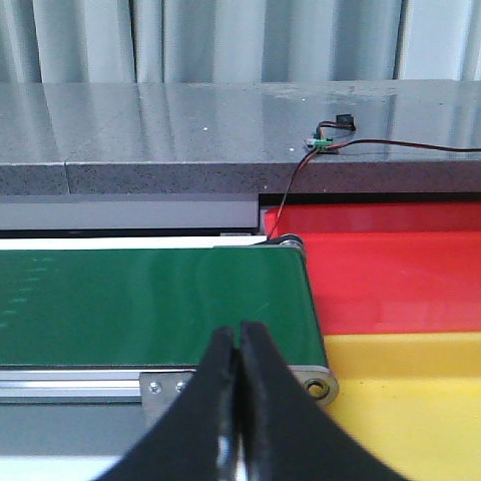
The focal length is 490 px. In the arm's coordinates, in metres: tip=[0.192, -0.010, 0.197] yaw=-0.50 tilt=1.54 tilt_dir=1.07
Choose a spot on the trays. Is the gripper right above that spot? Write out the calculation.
Trays: pixel (437, 282)
Where the gripper would land: below the picture
Error right in the picture ≈ 0.192 m
Error up in the picture ≈ 0.344 m
Picture right, in the arm's axes = (cos(yaw), sin(yaw)) = (cos(-0.50), sin(-0.50)) = (0.878, -0.479)
Picture up, in the arm's axes = (-sin(yaw), cos(yaw)) = (0.479, 0.878)
Move = error right × picture right + error up × picture up = 0.192 × (0.878, -0.479) + 0.344 × (0.479, 0.878) = (0.333, 0.210) m
New position = tip + move = (0.192, -0.010) + (0.333, 0.210) = (0.525, 0.200) m
Distance to move = √(0.333² + 0.210²) = 0.394 m
Lined up (within 0.02 m)? 0.394 ≥ 0.02, so no
